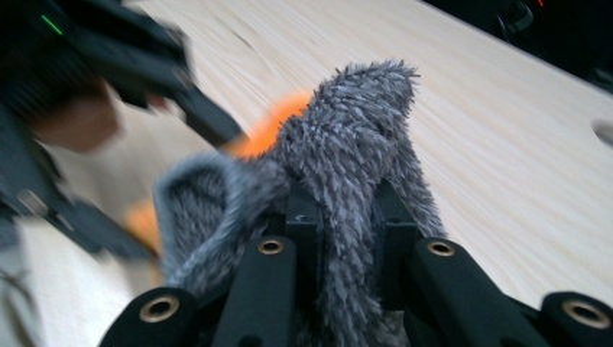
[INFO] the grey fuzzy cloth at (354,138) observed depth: 0.080 meters
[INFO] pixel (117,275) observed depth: 0.202 meters
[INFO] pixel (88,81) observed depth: 0.155 meters
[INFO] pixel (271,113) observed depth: 0.318 meters
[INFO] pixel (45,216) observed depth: 0.115 meters
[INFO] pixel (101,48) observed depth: 0.132 meters
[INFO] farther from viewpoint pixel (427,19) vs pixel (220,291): pixel (427,19)
